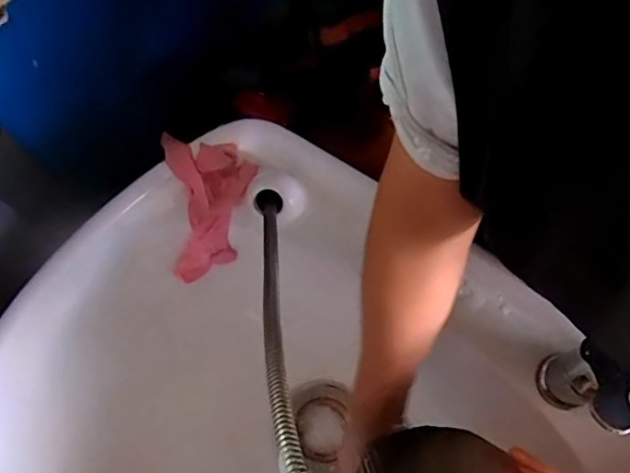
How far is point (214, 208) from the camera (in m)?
0.531
